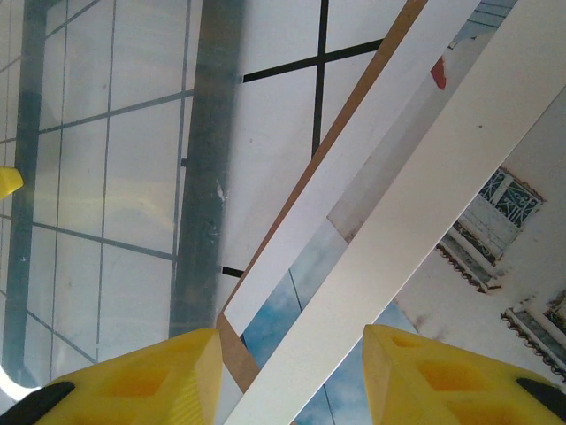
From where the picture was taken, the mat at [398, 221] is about 0.126 meters away.
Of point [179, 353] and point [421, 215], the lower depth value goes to point [179, 353].
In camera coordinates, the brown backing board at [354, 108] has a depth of 0.138 meters.
